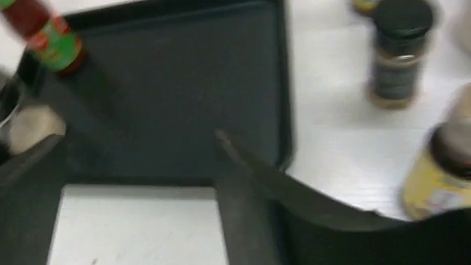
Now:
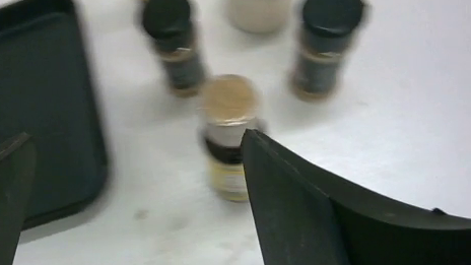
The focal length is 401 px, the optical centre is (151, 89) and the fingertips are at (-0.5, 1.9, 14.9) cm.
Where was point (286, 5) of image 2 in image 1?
out of view
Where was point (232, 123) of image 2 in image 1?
out of view
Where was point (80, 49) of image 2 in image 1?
[282, 40]
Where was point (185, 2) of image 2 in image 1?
[428, 8]
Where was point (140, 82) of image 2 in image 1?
[337, 84]
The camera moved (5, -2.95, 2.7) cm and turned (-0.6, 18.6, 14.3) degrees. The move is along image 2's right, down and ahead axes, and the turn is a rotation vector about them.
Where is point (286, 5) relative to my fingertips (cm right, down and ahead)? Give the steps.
In image 1: out of view, so can't triangulate
Estimated depth ≈ 34.1 cm
Right of the camera = (x - centre x) · depth / focal length = (286 - 151) · 34.1 / 401 = 11.5 cm
Down from the camera = (y - centre y) · depth / focal length = (5 - 89) · 34.1 / 401 = -7.1 cm
Offset = (right, down, depth) - fingertips = (11.5, -7.1, 34.1) - (-0.5, 1.9, 14.9) = (12.0, -9.0, 19.2) cm
Would closing now pinch that exact spot? no
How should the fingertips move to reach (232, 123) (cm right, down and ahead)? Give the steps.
In image 1: out of view, so can't triangulate
Estimated depth ≈ 18.3 cm
Right of the camera = (x - centre x) · depth / focal length = (232 - 151) · 18.3 / 401 = 3.7 cm
Down from the camera = (y - centre y) · depth / focal length = (123 - 89) · 18.3 / 401 = 1.6 cm
Offset = (right, down, depth) - fingertips = (3.7, 1.6, 18.3) - (-0.5, 1.9, 14.9) = (4.2, -0.3, 3.4) cm
Would closing now pinch that exact spot? no
